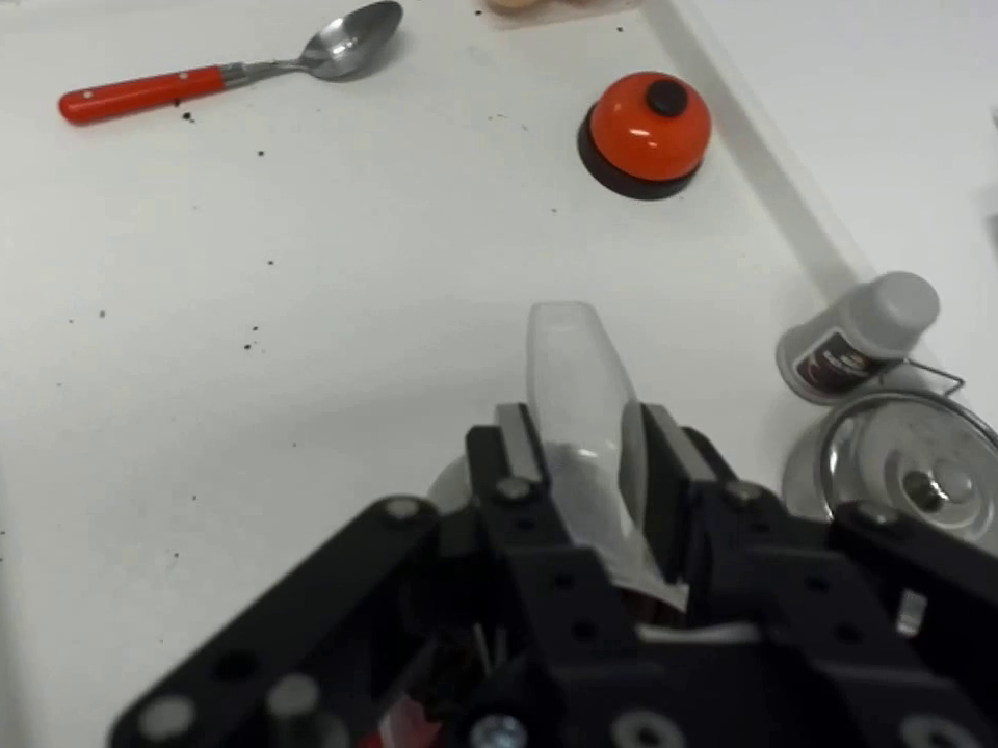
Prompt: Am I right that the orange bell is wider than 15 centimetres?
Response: No

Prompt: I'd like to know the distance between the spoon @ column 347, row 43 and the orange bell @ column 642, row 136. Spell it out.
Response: Seventeen centimetres

